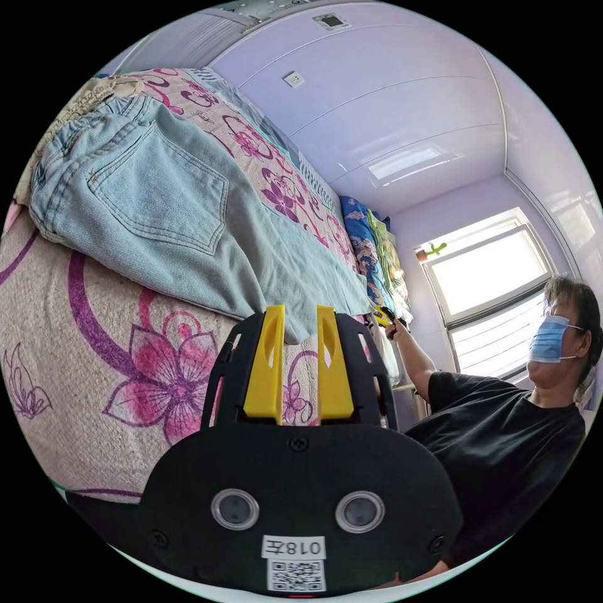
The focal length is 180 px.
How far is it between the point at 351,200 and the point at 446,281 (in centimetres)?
111.9

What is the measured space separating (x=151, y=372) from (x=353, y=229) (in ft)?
4.312

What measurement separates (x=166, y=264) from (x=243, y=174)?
192 mm

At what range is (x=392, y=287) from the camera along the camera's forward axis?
1.067 metres

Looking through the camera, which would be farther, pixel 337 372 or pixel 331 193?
pixel 331 193

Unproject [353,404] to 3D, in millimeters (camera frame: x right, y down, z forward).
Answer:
(20, 40, 63)

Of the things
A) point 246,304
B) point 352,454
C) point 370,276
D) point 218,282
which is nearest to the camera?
point 352,454

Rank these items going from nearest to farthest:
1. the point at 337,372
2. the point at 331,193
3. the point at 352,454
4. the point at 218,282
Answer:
the point at 352,454
the point at 337,372
the point at 218,282
the point at 331,193

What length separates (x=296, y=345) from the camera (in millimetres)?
307

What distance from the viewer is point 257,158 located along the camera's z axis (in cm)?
41.4

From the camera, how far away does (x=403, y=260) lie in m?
1.491

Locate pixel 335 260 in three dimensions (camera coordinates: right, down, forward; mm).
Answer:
(128, -180, 681)

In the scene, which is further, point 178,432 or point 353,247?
point 353,247

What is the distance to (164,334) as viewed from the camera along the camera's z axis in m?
0.134

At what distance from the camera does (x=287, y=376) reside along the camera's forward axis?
0.848ft

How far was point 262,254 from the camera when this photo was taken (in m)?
0.261

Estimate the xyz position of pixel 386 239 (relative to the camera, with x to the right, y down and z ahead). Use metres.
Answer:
(0.689, -0.559, 1.310)

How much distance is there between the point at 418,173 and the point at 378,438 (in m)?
2.002

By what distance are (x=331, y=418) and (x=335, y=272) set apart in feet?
1.953

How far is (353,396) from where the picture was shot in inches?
2.61

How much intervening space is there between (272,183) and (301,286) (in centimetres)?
34.5

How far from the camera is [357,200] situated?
148.5 cm

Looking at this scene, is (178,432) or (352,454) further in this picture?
(178,432)
